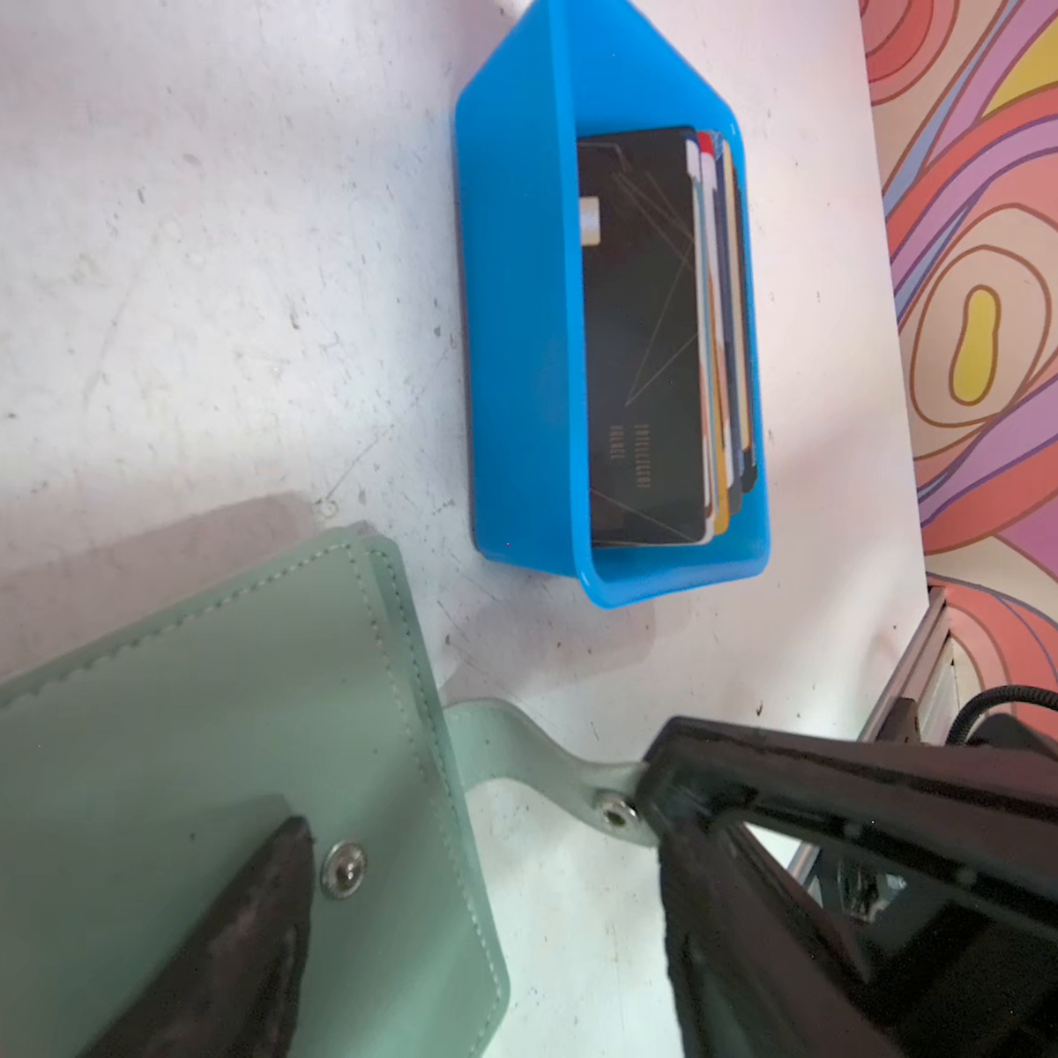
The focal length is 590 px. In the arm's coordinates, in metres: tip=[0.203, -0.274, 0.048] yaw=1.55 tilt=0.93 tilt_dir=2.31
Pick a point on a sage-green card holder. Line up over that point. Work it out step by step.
Sage-green card holder: at (85, 791)
Spot straight below the gripper: (392, 822)
Error right in the picture ≈ -0.049 m
Error up in the picture ≈ 0.016 m
Picture right, in the arm's axes = (cos(yaw), sin(yaw)) = (cos(1.55), sin(1.55)) = (0.021, 1.000)
Picture up, in the arm's axes = (-sin(yaw), cos(yaw)) = (-1.000, 0.021)
Move = error right * picture right + error up * picture up = -0.049 * (0.021, 1.000) + 0.016 * (-1.000, 0.021) = (-0.017, -0.049) m
New position = tip + move = (0.203, -0.274) + (-0.017, -0.049) = (0.186, -0.323) m
Length of the move = sqrt((-0.017)^2 + (-0.049)^2) = 0.052 m
Already lined up (within 0.02 m)? 0.052 >= 0.02, so no
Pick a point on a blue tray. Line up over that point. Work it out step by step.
Blue tray: at (525, 112)
Spot straight below the gripper: (392, 822)
Error right in the picture ≈ 0.019 m
Error up in the picture ≈ 0.135 m
Picture right, in the arm's axes = (cos(yaw), sin(yaw)) = (cos(1.55), sin(1.55)) = (0.021, 1.000)
Picture up, in the arm's axes = (-sin(yaw), cos(yaw)) = (-1.000, 0.021)
Move = error right * picture right + error up * picture up = 0.019 * (0.021, 1.000) + 0.135 * (-1.000, 0.021) = (-0.135, 0.022) m
New position = tip + move = (0.203, -0.274) + (-0.135, 0.022) = (0.068, -0.252) m
Length of the move = sqrt((-0.135)^2 + 0.022^2) = 0.137 m
Already lined up (within 0.02 m)? 0.137 >= 0.02, so no
